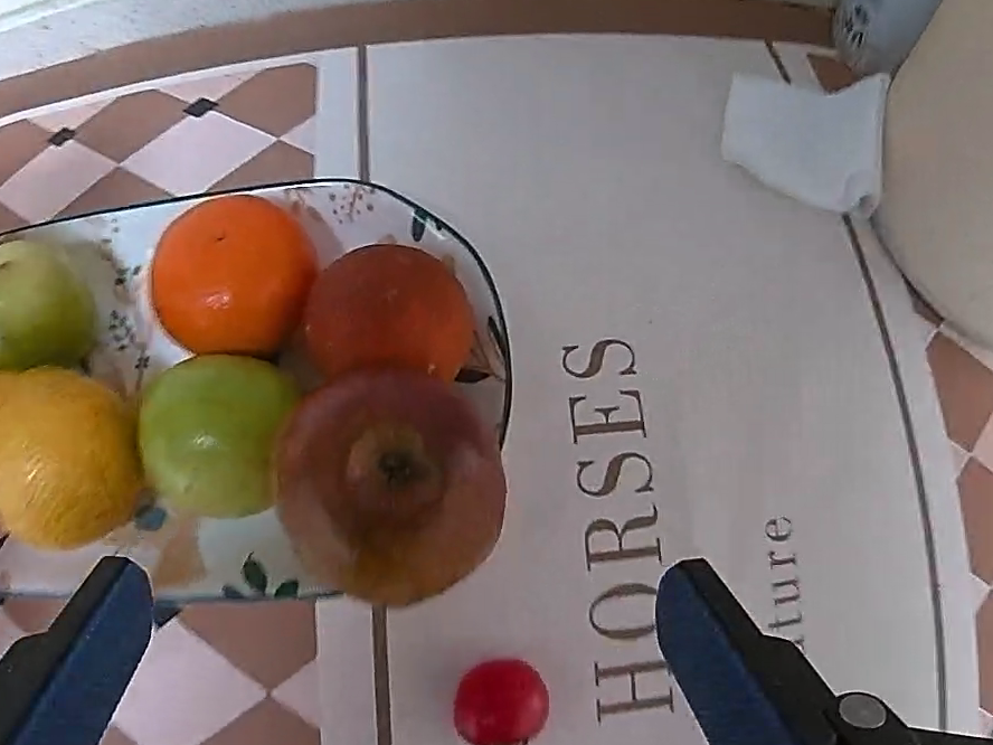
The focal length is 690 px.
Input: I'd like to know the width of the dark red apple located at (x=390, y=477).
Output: 5.7 centimeters
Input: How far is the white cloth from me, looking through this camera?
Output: 27.4 centimeters
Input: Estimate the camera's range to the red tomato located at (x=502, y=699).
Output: 19.6 centimeters
